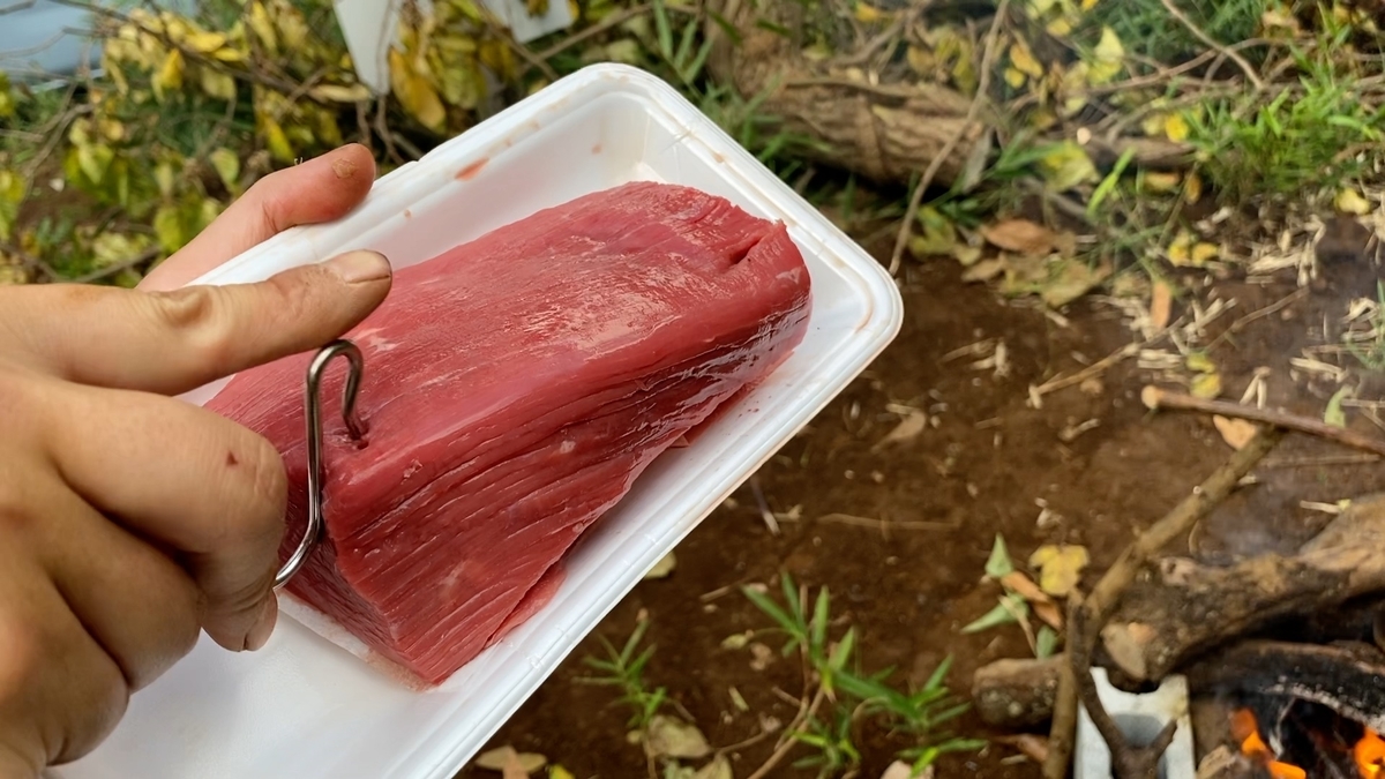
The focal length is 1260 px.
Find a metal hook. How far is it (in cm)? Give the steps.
Position in the image: (316, 443)
Opposite edges: (283, 585), (344, 338)
Span in the image = √((344 − 283)² + (585 − 338)²) = 254 px
Physical span ≈ 4.8 cm
Distance from the camera = focal length × physical span ÷ span in the image = 1260 × 4.8 ÷ 254 = 23.8 cm
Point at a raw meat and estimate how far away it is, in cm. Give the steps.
Position in the image: (519, 404)
Opposite edges: (291, 591), (753, 216)
Span in the image = √((753 − 291)² + (591 − 216)²) = 595 px
Physical span ≈ 12.5 cm
Distance from the camera = focal length × physical span ÷ span in the image = 1260 × 12.5 ÷ 595 = 26.5 cm
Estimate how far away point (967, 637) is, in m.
0.38
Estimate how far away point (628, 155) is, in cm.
35.0
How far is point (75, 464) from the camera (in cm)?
19.5
